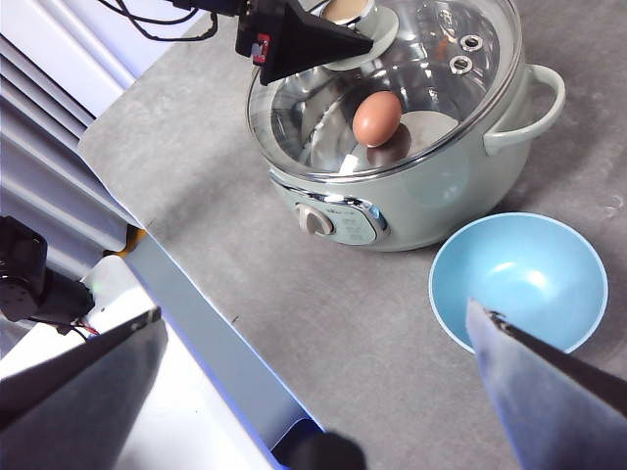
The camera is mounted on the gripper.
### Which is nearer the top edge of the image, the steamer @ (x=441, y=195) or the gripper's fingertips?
The steamer @ (x=441, y=195) is nearer the top of the image than the gripper's fingertips.

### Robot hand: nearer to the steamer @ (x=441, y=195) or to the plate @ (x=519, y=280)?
The steamer sits closer.

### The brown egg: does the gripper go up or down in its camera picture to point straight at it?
Up.

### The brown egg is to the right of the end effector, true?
yes

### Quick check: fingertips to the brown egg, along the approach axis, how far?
Roughly 32 cm ahead of the tips.

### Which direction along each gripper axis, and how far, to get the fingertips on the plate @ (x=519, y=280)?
Go 17 cm right, 10 cm down and 22 cm forward.

